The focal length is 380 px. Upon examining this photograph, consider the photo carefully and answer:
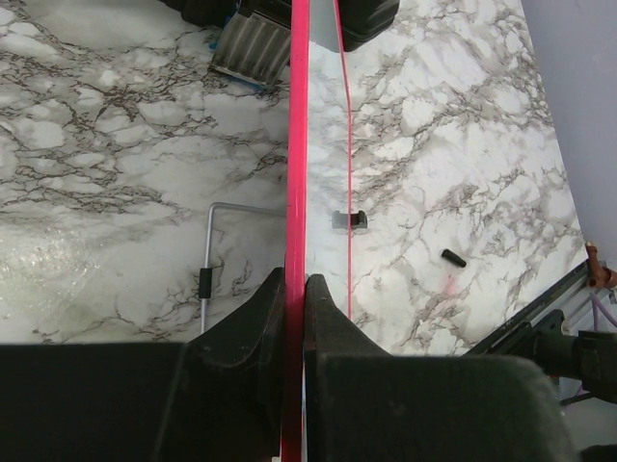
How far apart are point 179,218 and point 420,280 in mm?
303

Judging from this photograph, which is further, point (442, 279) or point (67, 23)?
point (442, 279)

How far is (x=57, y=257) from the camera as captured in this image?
0.910ft

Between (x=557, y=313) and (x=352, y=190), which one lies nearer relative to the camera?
(x=352, y=190)

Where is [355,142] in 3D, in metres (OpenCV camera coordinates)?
(0.052, -0.110, 0.446)

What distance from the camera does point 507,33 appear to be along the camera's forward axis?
26.38 inches

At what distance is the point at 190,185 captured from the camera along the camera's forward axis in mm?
336

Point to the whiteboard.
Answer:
(295,143)

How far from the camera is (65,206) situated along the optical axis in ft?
0.930

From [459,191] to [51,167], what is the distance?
0.485 m

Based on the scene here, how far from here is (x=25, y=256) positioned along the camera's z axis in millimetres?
267

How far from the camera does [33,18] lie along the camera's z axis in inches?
11.25

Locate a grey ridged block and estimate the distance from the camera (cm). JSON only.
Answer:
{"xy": [251, 43], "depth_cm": 33.5}

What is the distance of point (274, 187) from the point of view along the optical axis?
38.1 cm

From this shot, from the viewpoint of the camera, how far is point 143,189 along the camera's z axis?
1.032 feet

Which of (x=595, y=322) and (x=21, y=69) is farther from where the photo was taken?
(x=595, y=322)

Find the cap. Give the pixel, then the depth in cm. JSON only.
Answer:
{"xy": [453, 257], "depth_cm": 50.8}

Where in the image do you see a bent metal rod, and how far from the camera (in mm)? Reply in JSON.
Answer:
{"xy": [206, 279], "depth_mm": 326}

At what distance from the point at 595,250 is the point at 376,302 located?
58.4 cm

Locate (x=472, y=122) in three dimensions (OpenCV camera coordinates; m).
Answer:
(0.250, -0.175, 0.580)

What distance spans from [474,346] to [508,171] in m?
0.294
